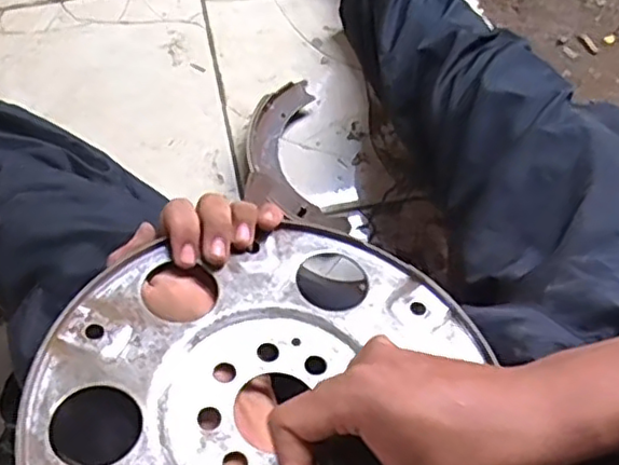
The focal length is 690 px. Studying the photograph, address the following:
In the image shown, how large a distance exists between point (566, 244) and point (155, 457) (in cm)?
31.6

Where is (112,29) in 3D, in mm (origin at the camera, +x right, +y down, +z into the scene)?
(-274, -282, 943)

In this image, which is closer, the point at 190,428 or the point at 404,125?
the point at 190,428

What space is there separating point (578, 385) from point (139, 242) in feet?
0.89

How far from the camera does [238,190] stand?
864mm

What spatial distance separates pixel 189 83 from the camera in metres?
0.92

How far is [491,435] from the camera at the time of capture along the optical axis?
301mm

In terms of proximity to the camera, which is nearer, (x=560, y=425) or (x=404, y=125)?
(x=560, y=425)

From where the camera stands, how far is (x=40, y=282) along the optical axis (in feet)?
1.62

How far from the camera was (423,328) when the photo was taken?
43.9cm

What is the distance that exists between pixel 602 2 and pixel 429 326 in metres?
0.79

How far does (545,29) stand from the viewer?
991 millimetres

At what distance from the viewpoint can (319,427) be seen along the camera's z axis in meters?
0.32

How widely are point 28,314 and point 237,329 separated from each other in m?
0.17

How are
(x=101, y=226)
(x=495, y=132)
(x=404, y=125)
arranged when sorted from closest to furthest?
1. (x=101, y=226)
2. (x=495, y=132)
3. (x=404, y=125)

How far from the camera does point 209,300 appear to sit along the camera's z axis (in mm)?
432

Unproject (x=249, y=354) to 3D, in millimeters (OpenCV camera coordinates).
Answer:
(-36, 73, 413)

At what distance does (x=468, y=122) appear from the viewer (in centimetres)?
63.5

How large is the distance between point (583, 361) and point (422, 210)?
55.2cm

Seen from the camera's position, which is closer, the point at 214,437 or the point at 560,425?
the point at 560,425

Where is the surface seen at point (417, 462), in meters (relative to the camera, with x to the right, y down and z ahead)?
(0.047, 0.100, 0.303)

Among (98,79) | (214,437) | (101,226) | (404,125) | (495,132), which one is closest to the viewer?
(214,437)

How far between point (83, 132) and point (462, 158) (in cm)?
50.1
